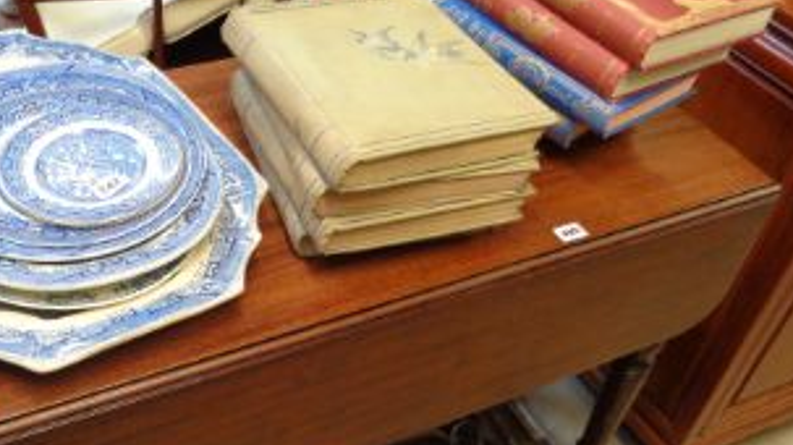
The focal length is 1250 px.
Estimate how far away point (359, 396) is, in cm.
119.7
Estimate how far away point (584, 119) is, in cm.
124.8
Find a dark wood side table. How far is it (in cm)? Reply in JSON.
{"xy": [357, 354], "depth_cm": 115.1}
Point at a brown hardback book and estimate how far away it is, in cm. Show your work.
Position in the image: (383, 87)
Edge pixels: (223, 32), (537, 137)
Span in the image = sqrt((537 - 223)**2 + (137 - 32)**2) = 331 px
Actual span ~ 29.7 cm
Depth = focal length * actual span / span in the image = 1250 * 29.7 / 331 = 112.2 cm
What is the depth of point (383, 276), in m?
1.16
